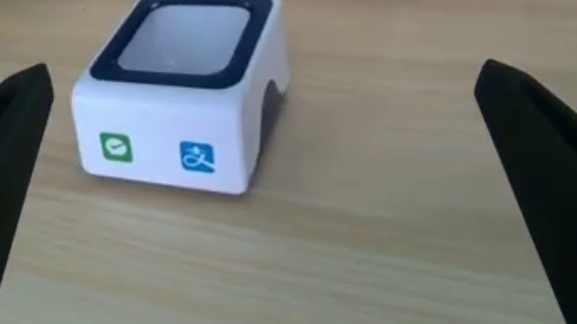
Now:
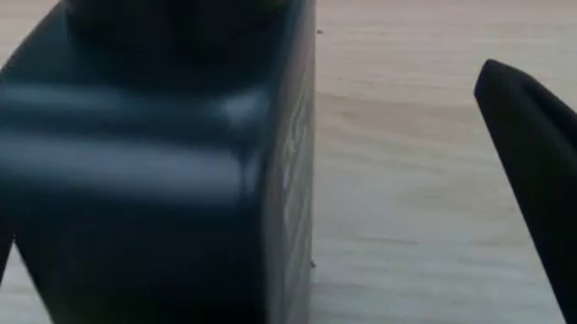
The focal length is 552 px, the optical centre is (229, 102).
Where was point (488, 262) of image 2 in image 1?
out of view
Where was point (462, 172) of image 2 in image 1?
out of view
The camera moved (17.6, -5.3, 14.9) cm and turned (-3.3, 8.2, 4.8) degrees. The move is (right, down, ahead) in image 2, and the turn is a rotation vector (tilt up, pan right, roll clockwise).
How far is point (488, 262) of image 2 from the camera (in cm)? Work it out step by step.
Same point in image 1: out of view, so can't triangulate
Depth ~ 15.7 cm
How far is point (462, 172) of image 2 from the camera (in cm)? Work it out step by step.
Same point in image 1: out of view, so can't triangulate
Depth ~ 18.5 cm
